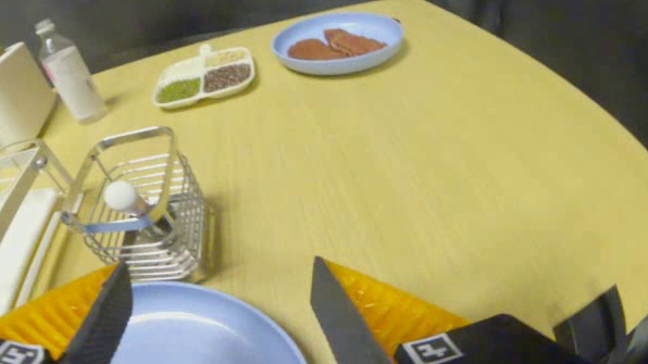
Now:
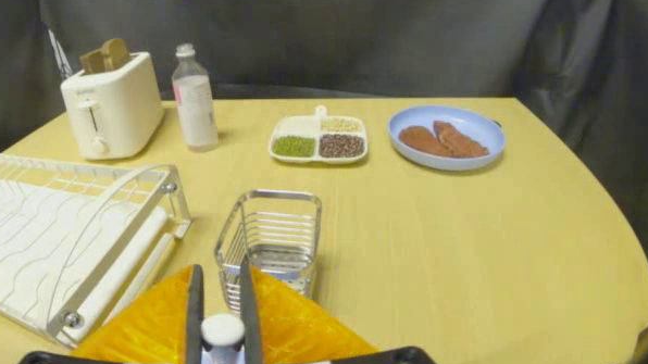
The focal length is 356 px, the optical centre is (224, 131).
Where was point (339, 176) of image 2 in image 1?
[229, 108]
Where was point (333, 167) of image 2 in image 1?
[221, 101]
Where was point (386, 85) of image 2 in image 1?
[275, 11]
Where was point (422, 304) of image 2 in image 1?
[350, 225]
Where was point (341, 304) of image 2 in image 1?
[251, 244]
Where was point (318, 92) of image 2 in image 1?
[207, 36]
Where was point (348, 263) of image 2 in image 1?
[250, 197]
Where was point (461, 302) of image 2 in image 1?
[398, 214]
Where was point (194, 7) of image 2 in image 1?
out of view
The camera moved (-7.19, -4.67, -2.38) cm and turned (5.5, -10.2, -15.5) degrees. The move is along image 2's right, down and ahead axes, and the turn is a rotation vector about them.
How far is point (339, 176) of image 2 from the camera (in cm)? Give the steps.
In image 1: (229, 108)
Lens distortion: too large to triangulate
Depth ≈ 48.2 cm
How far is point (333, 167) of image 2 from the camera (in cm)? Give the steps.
In image 1: (221, 101)
Lens distortion: too large to triangulate
Depth ≈ 50.4 cm
